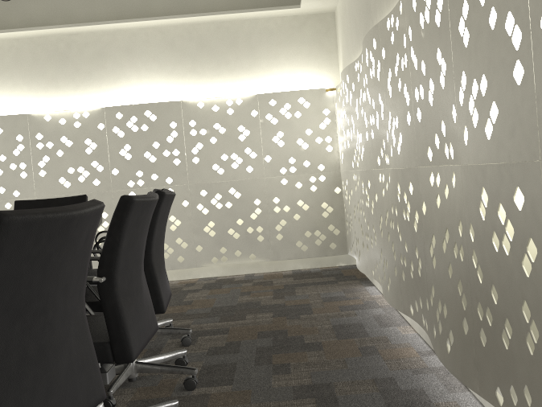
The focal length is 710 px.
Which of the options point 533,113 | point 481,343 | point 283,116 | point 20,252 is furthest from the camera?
point 283,116

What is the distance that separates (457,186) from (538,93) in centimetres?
73

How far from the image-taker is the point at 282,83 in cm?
567

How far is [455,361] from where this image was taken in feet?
7.16

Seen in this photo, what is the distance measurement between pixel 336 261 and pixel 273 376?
3.00 m

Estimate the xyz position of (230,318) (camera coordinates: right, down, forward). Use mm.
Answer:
(-225, 639, 3962)

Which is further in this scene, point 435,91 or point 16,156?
point 16,156

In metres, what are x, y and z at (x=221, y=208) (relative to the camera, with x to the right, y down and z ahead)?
(-0.38, 0.04, 5.56)

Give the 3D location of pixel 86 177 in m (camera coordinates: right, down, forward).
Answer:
(-1.43, -0.20, 5.55)

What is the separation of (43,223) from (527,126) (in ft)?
3.12

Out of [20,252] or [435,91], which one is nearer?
[20,252]

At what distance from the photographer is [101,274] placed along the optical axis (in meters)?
1.89

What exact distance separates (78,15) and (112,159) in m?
1.18

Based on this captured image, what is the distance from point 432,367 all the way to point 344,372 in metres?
0.33

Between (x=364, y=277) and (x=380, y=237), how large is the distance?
137cm

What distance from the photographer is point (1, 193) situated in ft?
18.3

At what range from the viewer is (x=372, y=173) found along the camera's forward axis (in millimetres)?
3767

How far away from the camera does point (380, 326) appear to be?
3.45 m

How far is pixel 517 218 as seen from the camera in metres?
1.52

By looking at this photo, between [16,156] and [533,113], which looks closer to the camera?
[533,113]

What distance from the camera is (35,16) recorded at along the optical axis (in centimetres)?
565

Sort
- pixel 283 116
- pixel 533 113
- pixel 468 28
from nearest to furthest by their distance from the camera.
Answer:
pixel 533 113 < pixel 468 28 < pixel 283 116

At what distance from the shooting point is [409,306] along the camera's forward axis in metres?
3.07
